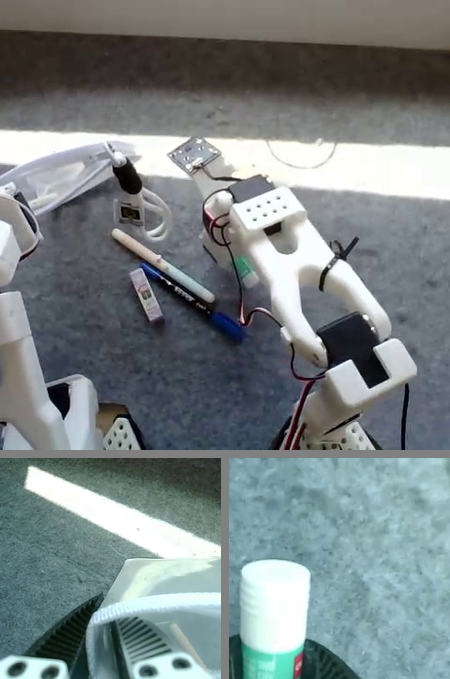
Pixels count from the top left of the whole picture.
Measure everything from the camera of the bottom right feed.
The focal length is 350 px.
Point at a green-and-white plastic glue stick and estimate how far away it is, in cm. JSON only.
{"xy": [273, 605], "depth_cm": 10.8}
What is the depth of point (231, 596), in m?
0.147
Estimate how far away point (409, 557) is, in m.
0.144
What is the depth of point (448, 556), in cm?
14.4
